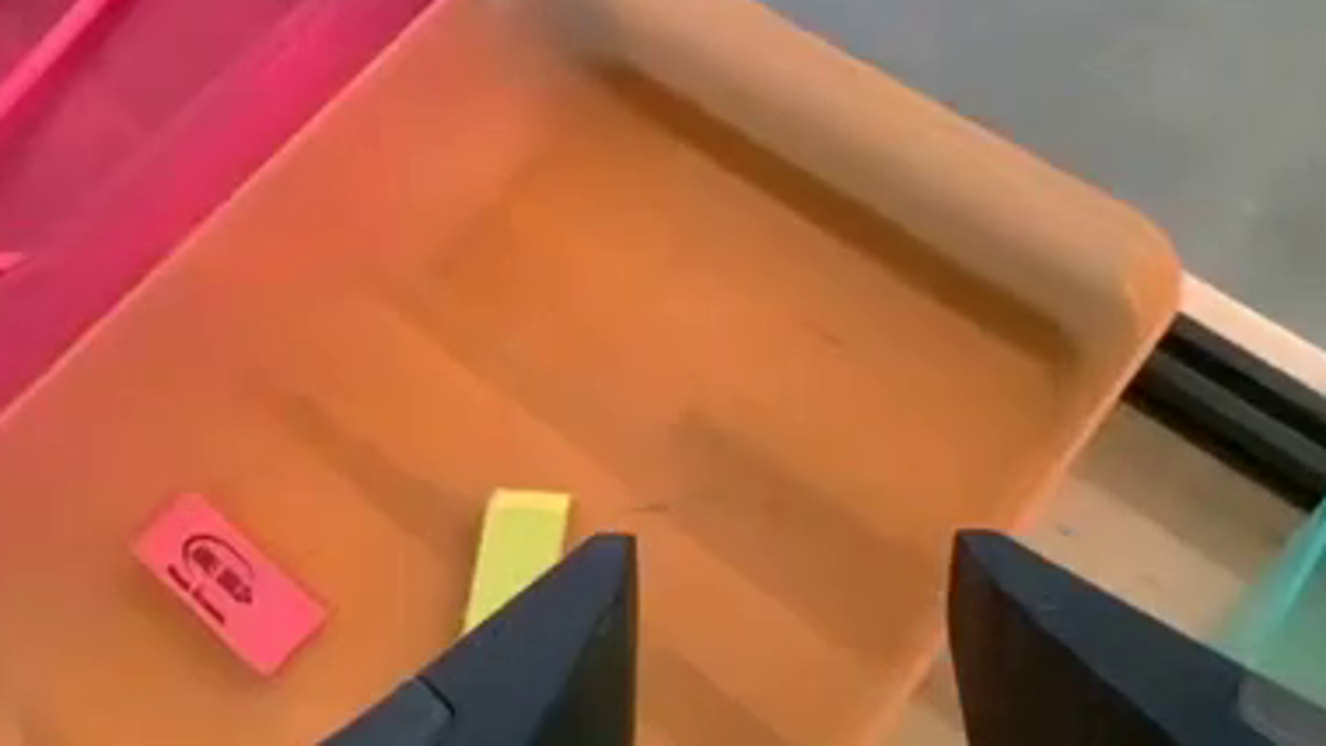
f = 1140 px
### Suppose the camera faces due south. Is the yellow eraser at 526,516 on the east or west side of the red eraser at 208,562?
west

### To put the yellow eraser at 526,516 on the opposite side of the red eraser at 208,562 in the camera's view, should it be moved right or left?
left

